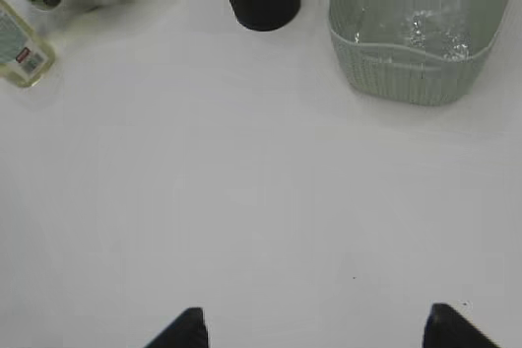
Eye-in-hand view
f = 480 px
lateral move to align with the basket at (414, 80) (cm; use signs: + is left): -9.8
gripper-frame up/down to the basket at (414, 80) (cm; positive means up): +0.5
fingertips to the basket at (414, 80) along approach axis (cm): 34.9
